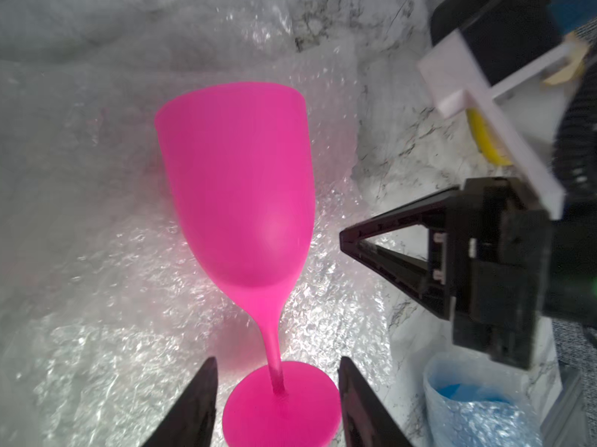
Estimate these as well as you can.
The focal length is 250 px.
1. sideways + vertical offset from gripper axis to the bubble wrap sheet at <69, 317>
11.8 cm left, 2.1 cm down
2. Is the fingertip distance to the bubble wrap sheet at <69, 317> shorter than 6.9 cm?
no
